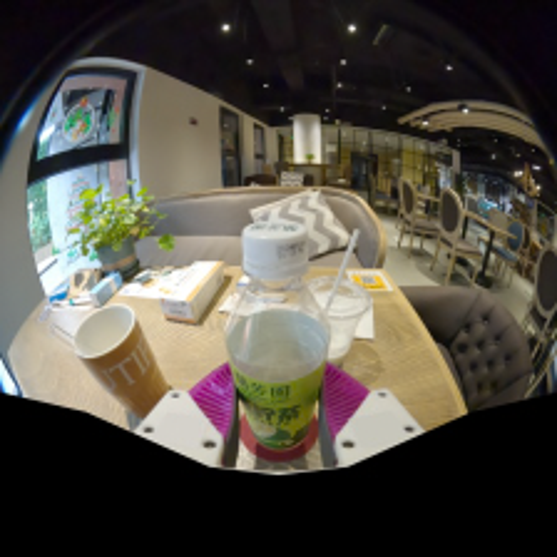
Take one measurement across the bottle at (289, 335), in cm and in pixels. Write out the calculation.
Actual size ≈ 4.7 cm
Opposite edges: (227, 335), (329, 335)
Size in the image = 329 - 227 = 102 px
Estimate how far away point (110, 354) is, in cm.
13.6
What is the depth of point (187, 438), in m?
0.060
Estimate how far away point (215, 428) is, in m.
0.070
